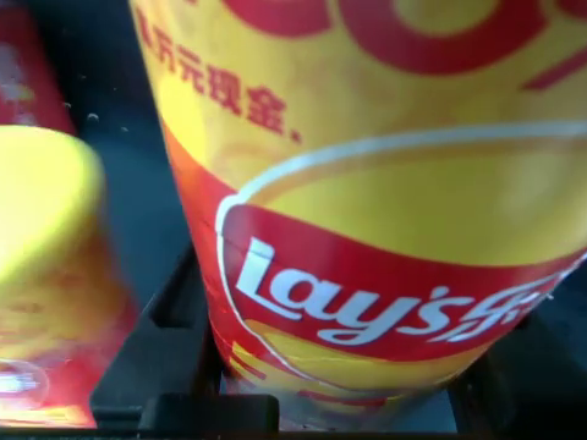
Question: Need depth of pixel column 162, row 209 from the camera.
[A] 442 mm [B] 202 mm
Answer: [A]

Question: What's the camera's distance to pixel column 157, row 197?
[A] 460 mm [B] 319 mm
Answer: [A]

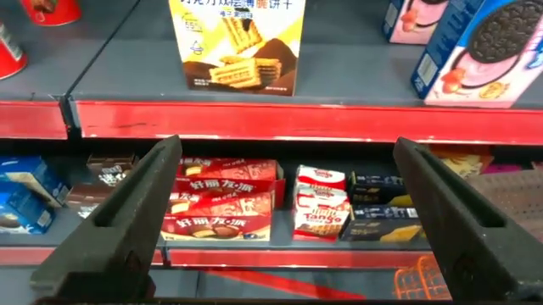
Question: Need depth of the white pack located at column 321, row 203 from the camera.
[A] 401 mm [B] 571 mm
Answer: [B]

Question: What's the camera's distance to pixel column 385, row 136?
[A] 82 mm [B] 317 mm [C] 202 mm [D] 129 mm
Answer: [B]

